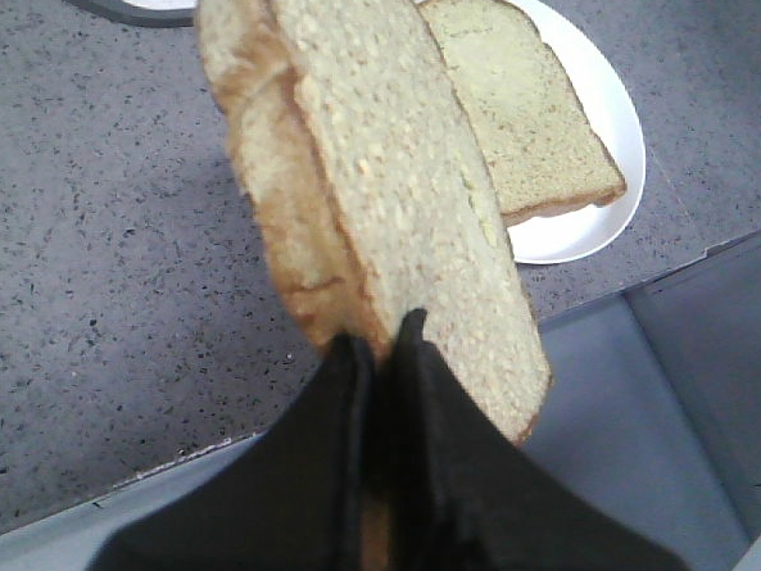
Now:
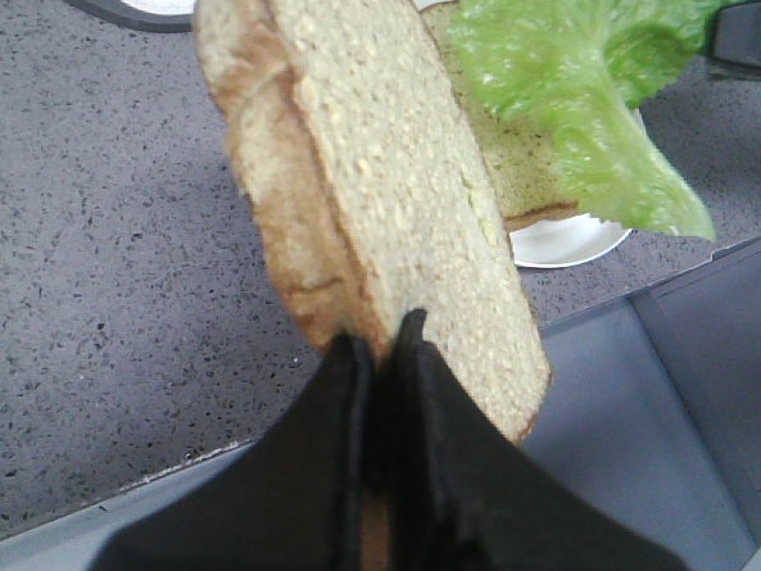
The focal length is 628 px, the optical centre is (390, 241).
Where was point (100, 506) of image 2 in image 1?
[94, 502]
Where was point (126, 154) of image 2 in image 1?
[118, 150]
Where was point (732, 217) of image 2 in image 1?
[726, 213]
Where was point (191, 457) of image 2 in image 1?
[185, 453]
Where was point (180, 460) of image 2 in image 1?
[173, 456]
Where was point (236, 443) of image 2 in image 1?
[230, 439]
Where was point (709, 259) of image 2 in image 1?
[703, 256]
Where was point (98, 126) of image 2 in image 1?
[90, 121]
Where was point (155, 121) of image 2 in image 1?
[148, 116]
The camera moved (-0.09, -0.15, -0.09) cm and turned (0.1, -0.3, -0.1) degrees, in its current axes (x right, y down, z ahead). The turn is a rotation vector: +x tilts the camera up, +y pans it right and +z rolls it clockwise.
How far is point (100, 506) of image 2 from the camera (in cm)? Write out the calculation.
Same point in image 1: (94, 502)
Lens distortion: small
Without the rotation = (94, 502) rotated by (-0.1, 0.3, 0.1) degrees = (97, 502)
Parallax in y = 502 - 506 = -4 px, too small to triangulate
Depth by eye ≈ 23.2 cm
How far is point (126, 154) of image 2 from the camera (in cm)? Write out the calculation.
Same point in image 1: (118, 150)
Lens distortion: small
Without the rotation = (118, 150) rotated by (-0.1, 0.3, 0.1) degrees = (122, 151)
Parallax in x = 122 - 126 = -4 px, too small to triangulate
Depth by eye ≈ 28.5 cm
